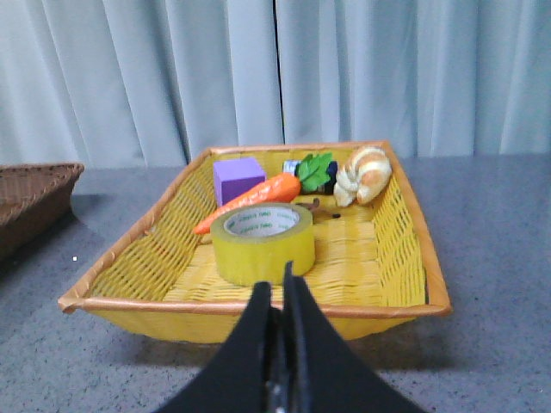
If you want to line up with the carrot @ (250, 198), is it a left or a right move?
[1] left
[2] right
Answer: [1] left
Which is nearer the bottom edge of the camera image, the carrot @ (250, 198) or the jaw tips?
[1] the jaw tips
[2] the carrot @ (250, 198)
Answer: [1] the jaw tips
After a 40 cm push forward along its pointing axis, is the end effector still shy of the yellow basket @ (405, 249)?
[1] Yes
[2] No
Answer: [2] No
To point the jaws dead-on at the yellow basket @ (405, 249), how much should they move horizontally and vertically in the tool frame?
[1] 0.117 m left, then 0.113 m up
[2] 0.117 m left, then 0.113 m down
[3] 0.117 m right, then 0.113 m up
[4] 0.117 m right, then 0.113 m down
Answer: [4] 0.117 m right, then 0.113 m down
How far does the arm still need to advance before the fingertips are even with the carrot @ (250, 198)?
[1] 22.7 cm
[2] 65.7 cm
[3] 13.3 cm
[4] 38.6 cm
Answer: [4] 38.6 cm
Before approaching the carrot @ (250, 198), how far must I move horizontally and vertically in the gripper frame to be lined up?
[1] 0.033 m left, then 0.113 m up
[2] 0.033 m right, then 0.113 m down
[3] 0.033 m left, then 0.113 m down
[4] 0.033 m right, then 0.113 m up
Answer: [3] 0.033 m left, then 0.113 m down
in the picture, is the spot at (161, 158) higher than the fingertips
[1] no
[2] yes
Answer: [2] yes
